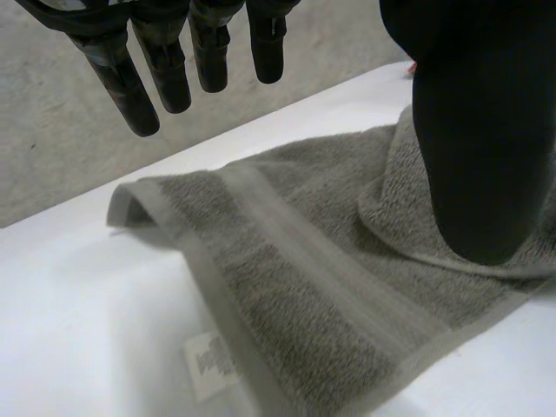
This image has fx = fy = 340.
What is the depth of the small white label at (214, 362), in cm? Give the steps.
True span ≈ 2.6 cm
Edges: (189, 372), (230, 357)
Span in pixels = sqrt((230 - 189)^2 + (372 - 357)^2) = 44 px
Depth = focal length * true span / span in pixels = 340 * 2.6 / 44 = 20.1 cm
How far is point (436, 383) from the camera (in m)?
0.176
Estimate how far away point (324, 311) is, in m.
0.218
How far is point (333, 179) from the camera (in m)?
0.315
